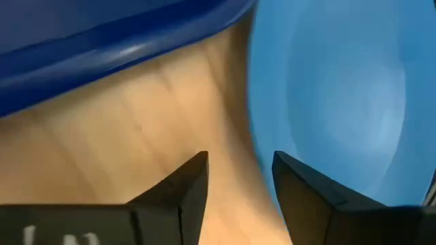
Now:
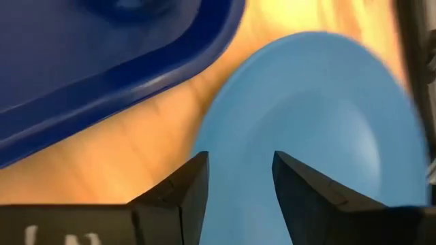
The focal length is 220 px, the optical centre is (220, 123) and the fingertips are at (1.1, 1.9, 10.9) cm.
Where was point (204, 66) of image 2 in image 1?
[217, 27]
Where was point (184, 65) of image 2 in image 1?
[192, 24]
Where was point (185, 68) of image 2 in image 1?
[193, 28]
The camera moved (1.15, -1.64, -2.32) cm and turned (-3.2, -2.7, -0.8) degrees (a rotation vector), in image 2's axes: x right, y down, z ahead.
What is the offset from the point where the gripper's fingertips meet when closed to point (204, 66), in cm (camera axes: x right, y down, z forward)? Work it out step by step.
In image 1: (217, 27)
Lens distortion: small
Corrected for the turn = (217, 27) rotated by (3.2, 2.7, 0.8) degrees = (229, 12)
Shift in y = 12 − 66 = -54 px
Pixels from centre = 12 − 123 = -111 px
Depth = (focal length × move down − pixels from centre × move ahead) / shift = (220 × (-1.64) − (-111) × (-2.32)) / (-54) = (-360.8 − 257.52) / (-54) = -618.32 / (-54) = 11.5 cm
Right of the camera = (x − centre x) × depth / focal length = (204 − 220) × 11.5 / 220 = -0.8 cm
Down from the camera = (y − centre y) × depth / focal length = (66 − 123) × 11.5 / 220 = -3.0 cm
From the fingertips = (right, down, depth) − fingertips = (-0.8, -3.0, 11.5) − (1.1, 1.9, 10.9) = (-1.9, -4.9, 0.6) cm
Between the fingers? no
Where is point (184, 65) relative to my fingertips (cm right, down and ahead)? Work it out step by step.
In image 1: (192, 24)
Lens distortion: small
Corrected for the turn = (192, 24) rotated by (3.2, 2.7, 0.8) degrees = (203, 9)
Shift in y = 9 − 65 = -56 px
Pixels from centre = 9 − 123 = -114 px
Depth = (focal length × move down − pixels from centre × move ahead) / shift = (220 × (-1.64) − (-114) × (-2.32)) / (-56) = (-360.8 − 264.48) / (-56) = -625.28 / (-56) = 11.2 cm
Right of the camera = (x − centre x) × depth / focal length = (184 − 220) × 11.2 / 220 = -1.8 cm
Down from the camera = (y − centre y) × depth / focal length = (65 − 123) × 11.2 / 220 = -3.0 cm
From the fingertips = (right, down, depth) − fingertips = (-1.8, -3.0, 11.2) − (1.1, 1.9, 10.9) = (-2.9, -4.9, 0.3) cm
Between the fingers? no
